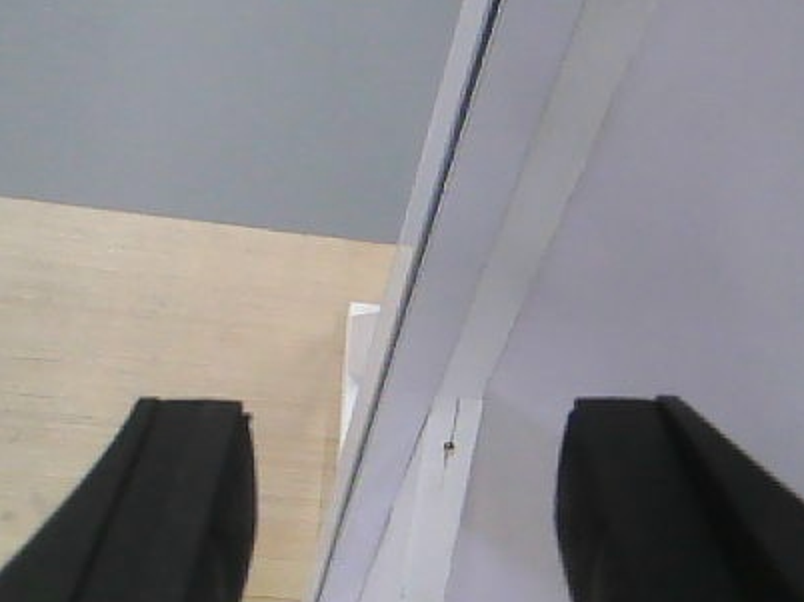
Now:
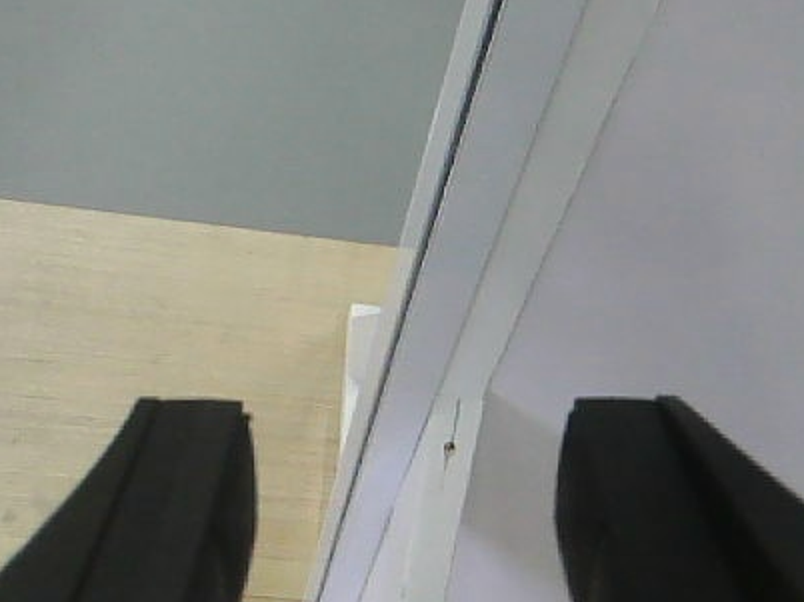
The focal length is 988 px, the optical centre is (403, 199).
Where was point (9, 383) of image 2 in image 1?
[8, 381]
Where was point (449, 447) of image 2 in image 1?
[448, 446]
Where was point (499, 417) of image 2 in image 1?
[498, 416]
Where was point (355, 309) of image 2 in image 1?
[354, 307]
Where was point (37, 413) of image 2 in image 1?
[36, 411]
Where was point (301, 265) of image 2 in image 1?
[300, 263]
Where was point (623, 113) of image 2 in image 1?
[622, 110]
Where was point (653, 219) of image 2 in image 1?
[653, 217]
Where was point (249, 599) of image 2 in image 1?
[248, 598]
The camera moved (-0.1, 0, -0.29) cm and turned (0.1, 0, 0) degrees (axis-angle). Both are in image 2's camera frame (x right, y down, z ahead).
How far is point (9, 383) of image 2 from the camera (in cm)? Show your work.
Match in image 1: (8, 381)
Lens distortion: small
Without the rotation = (8, 381) rotated by (-0.1, 0, 0) degrees = (8, 383)
Shift in x = 8 - 9 = -1 px, too small to triangulate
Estimated depth: about 124.8 cm
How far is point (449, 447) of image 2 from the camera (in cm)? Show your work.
Match in image 1: (448, 446)
Lens distortion: small
Without the rotation = (448, 446) rotated by (-0.1, 0, 0) degrees = (448, 448)
Shift in x = 448 - 449 = -1 px, too small to triangulate
Estimated depth: about 60.8 cm
